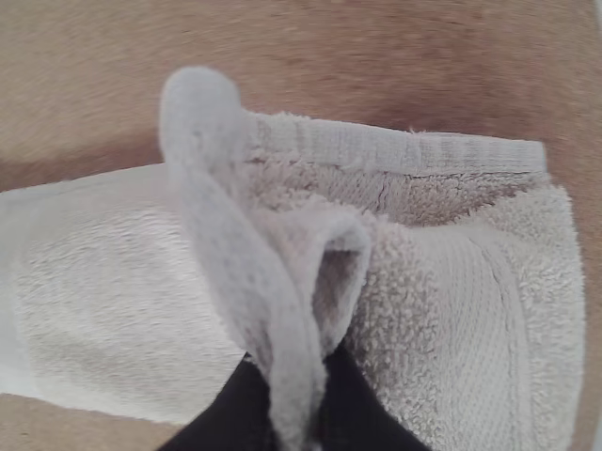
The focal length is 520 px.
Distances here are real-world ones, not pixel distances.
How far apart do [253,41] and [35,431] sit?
0.212 metres

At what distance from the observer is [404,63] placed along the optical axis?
17.4 cm

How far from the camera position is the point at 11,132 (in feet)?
0.641

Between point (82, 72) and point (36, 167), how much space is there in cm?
4.6

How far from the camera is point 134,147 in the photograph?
0.189 metres

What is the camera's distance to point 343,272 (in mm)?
101

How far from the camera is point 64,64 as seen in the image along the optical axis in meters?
0.189

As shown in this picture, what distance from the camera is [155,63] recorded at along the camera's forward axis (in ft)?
0.606

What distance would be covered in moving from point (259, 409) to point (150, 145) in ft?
0.483

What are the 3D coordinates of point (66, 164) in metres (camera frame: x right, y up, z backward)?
(-0.101, 0.030, -0.193)

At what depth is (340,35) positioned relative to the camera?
17.6 cm

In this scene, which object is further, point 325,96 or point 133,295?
point 325,96

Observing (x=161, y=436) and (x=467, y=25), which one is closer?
(x=467, y=25)

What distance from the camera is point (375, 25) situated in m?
0.174

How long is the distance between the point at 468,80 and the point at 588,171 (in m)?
0.059

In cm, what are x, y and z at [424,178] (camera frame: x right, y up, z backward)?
(3.4, 1.7, -14.6)

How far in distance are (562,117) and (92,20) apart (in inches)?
7.70

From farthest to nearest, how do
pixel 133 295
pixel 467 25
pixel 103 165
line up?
pixel 103 165 → pixel 467 25 → pixel 133 295

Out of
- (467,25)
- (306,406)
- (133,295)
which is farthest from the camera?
(467,25)

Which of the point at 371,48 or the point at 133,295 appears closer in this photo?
the point at 133,295

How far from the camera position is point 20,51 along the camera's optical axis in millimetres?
192

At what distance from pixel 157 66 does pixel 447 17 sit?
0.112 meters

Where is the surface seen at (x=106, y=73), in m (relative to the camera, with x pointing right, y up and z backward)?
(-0.082, 0.067, -0.187)
